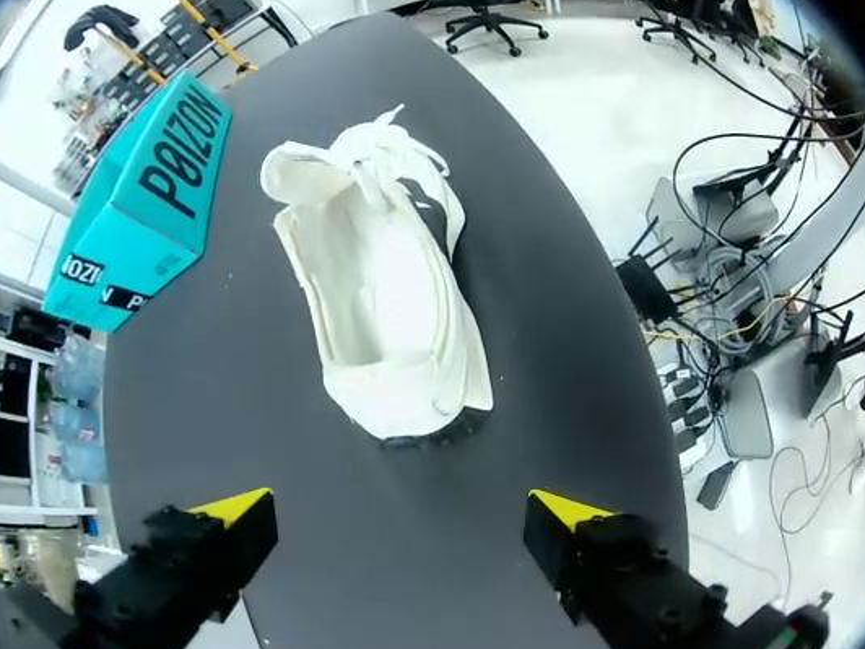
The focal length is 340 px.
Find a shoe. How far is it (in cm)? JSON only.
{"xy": [361, 314], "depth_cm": 20.5}
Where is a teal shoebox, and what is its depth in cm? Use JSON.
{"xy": [137, 230], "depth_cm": 28.3}
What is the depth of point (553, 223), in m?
0.239
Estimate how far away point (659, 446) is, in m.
0.184
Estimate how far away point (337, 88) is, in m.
0.377
